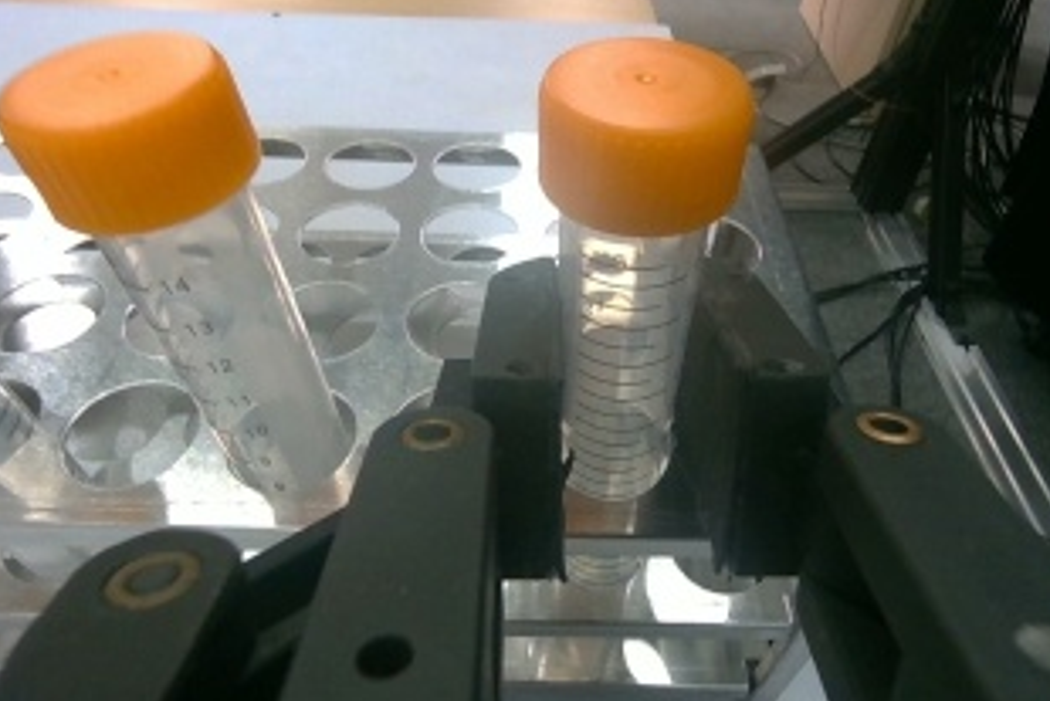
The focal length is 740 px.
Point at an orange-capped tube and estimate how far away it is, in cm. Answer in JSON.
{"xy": [123, 123], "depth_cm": 6.5}
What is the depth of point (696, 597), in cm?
11.1
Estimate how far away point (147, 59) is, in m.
0.071
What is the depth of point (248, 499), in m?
0.095
